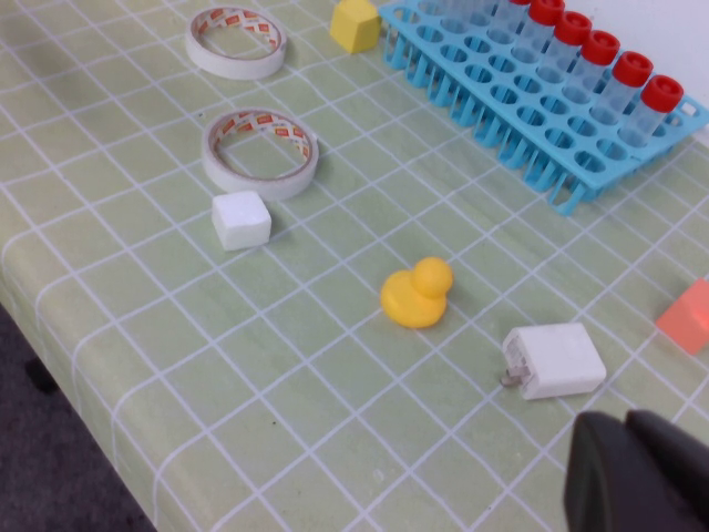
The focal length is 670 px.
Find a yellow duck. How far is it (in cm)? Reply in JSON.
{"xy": [414, 293], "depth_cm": 46.4}
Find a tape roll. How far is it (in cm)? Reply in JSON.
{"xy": [227, 67], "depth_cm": 60.2}
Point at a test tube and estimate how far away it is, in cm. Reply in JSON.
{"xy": [663, 93], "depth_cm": 55.4}
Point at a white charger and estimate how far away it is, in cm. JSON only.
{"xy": [552, 360], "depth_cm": 44.8}
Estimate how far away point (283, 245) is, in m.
0.50
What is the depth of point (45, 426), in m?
1.12
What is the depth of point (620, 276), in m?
0.55
